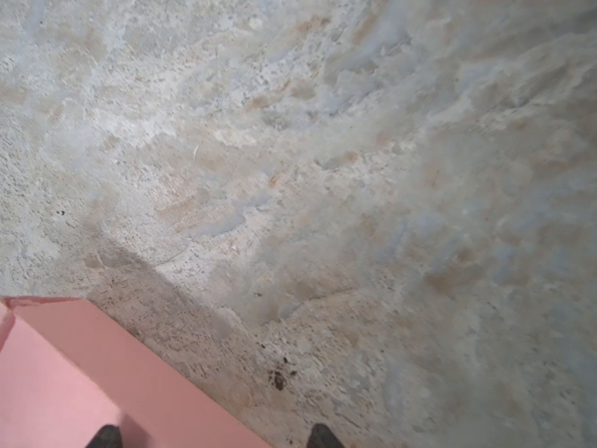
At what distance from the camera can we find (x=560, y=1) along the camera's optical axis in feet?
0.470

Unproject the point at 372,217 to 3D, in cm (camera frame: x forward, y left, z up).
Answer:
(13.4, -2.4, 0.1)

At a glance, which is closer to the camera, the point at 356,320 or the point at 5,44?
the point at 356,320

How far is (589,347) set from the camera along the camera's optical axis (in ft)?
0.418

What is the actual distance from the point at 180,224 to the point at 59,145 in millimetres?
71

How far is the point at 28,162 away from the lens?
0.140 meters

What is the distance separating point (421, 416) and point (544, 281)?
0.178ft

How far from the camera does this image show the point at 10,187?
0.139 meters

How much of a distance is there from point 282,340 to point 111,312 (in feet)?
0.233

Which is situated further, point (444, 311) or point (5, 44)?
point (5, 44)

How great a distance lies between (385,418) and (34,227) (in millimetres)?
160

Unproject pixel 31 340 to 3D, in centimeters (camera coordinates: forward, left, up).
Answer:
(8.7, 8.0, -3.3)

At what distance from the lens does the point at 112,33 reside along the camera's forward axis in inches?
5.84

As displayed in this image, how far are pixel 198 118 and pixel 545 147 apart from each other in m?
0.118

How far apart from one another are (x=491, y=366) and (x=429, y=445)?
0.099 feet

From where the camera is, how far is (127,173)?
0.138 metres

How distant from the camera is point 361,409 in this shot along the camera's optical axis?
0.124 m

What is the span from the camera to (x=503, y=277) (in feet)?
0.428

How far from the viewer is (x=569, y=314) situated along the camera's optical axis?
12.9 cm

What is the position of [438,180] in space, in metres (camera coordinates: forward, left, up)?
(0.136, -0.045, 0.013)
